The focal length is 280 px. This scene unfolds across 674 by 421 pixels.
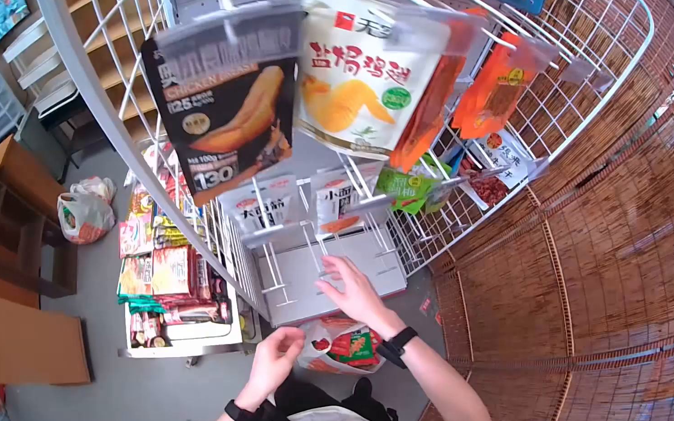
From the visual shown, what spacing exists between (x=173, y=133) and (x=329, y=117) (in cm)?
21.0

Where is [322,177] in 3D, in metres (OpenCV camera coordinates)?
(-0.023, -0.053, 0.443)

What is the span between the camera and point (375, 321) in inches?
16.93

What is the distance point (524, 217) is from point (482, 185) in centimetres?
31.4

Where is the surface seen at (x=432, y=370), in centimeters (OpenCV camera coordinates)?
(15.0, 23.8, 35.5)

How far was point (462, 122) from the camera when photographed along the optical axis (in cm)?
42.1

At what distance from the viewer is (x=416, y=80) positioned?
0.278m

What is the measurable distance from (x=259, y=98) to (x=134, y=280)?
26.46 inches

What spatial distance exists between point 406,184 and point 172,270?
60.1 centimetres

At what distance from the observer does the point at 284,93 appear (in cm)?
30.2

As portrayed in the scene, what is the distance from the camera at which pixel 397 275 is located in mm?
1400

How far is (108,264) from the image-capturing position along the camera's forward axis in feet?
5.117

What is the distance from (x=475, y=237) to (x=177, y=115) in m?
1.206

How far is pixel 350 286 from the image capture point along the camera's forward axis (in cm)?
45.4

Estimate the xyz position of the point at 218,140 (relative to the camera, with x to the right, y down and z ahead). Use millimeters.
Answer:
(-126, -77, 275)

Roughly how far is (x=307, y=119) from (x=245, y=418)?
475mm

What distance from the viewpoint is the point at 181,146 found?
0.261 metres

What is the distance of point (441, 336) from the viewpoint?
1.426 metres
